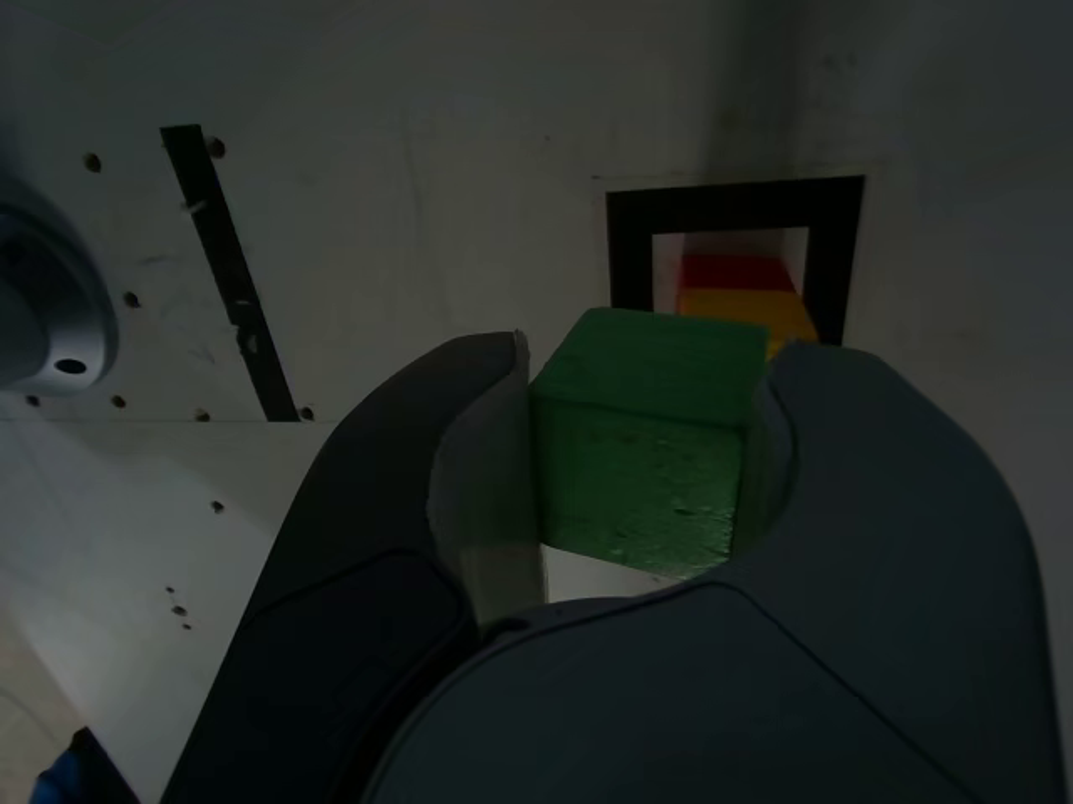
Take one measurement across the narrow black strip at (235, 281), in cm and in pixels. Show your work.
Real size ≈ 15.0 cm
Edge pixels: (178, 126), (287, 421)
Size in pixels = sqrt((287 - 178)^2 + (421 - 126)^2) = 314 px
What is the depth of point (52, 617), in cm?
49.2
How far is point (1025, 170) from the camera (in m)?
0.235
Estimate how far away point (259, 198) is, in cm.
29.1
